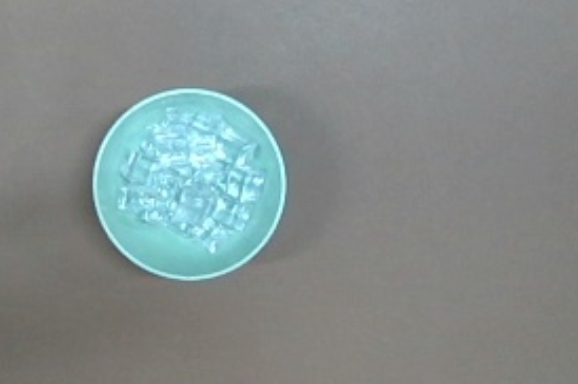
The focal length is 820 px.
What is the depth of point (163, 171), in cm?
59.2
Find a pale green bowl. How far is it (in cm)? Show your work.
Pixel: (150, 245)
Edge pixels: (93, 184), (285, 184)
Span in the image = 285 - 93 = 192 px
Physical span ≈ 13.6 cm
Distance from the camera = focal length × physical span / span in the image = 820 × 13.6 / 192 = 58.1 cm
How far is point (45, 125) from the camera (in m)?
0.615
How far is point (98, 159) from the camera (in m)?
0.568
